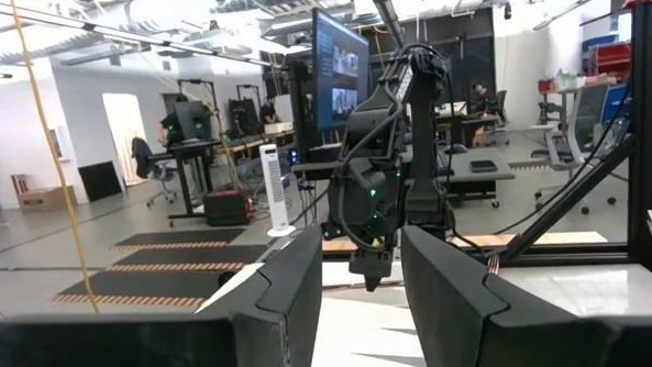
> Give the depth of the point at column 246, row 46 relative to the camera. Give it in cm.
About 559.3 cm
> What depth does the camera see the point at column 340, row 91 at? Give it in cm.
About 146.0 cm
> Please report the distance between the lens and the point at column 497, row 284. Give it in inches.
About 2.7 in
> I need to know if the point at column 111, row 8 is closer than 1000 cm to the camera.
Yes
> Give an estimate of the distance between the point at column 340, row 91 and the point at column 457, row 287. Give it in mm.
About 1447 mm
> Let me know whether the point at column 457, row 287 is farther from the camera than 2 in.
Yes
